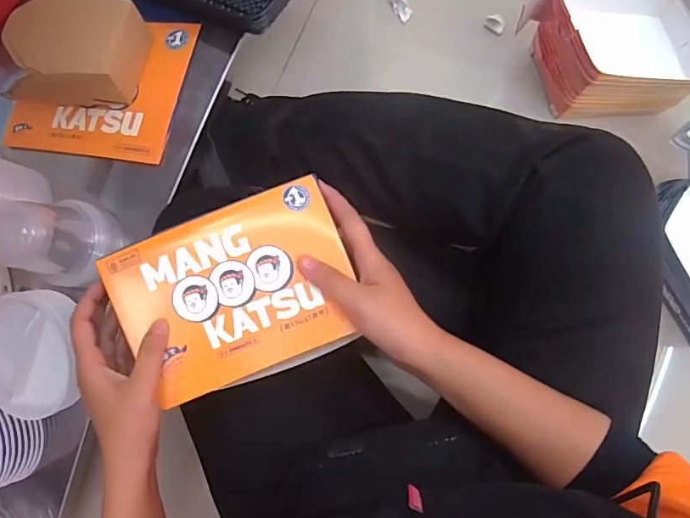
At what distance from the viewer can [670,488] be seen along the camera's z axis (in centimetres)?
28.2

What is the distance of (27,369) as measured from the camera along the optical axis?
449mm

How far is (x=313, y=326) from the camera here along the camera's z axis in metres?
0.391

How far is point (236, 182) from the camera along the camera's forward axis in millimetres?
569

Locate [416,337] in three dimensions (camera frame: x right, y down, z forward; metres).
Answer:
(0.051, 0.054, 0.368)

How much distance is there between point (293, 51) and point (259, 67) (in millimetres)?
50

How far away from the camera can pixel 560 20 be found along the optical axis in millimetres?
520

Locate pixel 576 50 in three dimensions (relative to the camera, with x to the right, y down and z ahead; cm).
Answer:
(26.2, -23.4, 50.6)

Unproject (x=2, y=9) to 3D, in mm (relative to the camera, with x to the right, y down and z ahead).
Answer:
(-424, -358, 531)

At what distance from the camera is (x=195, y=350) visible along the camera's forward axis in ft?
1.212

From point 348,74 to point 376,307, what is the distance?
40.4cm

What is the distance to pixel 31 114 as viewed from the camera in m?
0.529

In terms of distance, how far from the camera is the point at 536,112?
2.184 feet

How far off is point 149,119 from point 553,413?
473mm

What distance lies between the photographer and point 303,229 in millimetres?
387

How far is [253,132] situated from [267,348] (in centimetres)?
28.0
